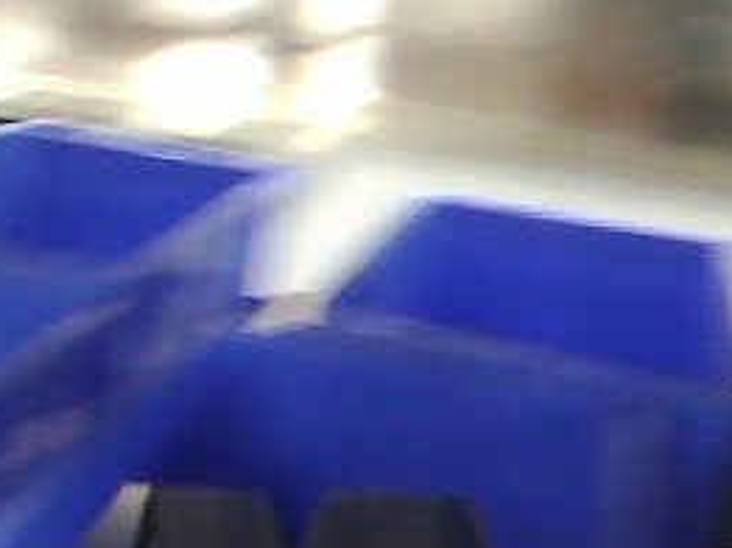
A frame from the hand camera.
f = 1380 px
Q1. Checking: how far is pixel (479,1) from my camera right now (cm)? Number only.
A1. 41.4

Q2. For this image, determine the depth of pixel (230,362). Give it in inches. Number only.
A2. 39.5

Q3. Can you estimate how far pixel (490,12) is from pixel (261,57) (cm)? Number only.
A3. 7.3

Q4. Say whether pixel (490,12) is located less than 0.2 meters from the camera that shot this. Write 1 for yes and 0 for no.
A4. 0

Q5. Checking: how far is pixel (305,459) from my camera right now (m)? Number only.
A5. 1.015

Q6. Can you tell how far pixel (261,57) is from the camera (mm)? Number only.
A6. 436

